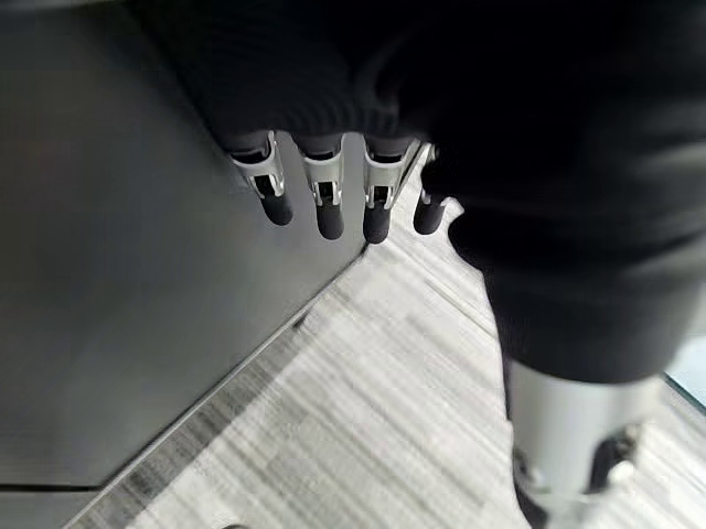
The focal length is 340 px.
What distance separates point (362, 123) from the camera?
8.6 centimetres

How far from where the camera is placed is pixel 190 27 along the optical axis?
7.2 cm

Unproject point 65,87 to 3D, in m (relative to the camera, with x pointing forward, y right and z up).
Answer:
(0.090, -0.077, 0.052)

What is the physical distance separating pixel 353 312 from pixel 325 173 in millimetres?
616

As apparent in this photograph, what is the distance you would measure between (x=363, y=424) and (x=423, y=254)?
1.452 ft

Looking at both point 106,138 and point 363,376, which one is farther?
point 363,376

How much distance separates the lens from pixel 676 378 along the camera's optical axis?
870mm

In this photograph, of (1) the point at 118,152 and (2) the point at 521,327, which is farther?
(1) the point at 118,152

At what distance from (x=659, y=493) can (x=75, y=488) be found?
1.030 meters

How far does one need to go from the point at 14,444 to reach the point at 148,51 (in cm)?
20.9

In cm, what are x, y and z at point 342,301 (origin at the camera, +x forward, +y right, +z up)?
(74.3, -4.0, -3.5)

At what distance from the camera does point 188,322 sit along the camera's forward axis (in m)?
0.227

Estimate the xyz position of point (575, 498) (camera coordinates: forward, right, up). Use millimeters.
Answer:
(98, 60, -60)

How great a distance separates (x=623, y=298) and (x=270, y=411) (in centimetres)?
60.2

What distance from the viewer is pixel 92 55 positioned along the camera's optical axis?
88 mm

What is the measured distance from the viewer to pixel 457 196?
0.078 meters

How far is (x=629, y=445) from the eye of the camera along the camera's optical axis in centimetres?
8.8

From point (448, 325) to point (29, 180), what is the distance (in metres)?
0.762

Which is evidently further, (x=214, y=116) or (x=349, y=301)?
(x=349, y=301)

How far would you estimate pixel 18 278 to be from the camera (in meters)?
0.119

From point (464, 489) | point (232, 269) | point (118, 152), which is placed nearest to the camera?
point (118, 152)

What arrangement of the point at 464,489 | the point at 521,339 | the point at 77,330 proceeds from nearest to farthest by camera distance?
the point at 521,339 < the point at 77,330 < the point at 464,489

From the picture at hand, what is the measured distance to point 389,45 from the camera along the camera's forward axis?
2.48 inches
